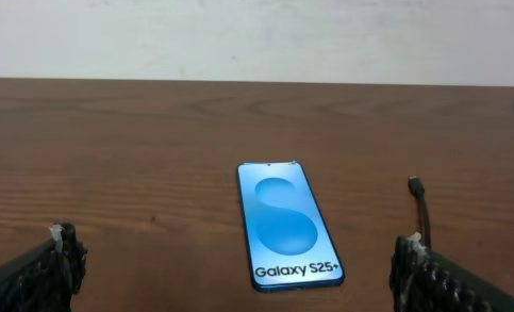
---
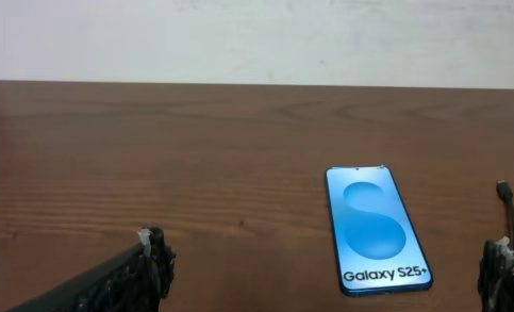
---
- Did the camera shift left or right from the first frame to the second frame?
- left
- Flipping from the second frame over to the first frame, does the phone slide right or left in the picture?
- left
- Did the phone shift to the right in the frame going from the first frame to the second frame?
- yes
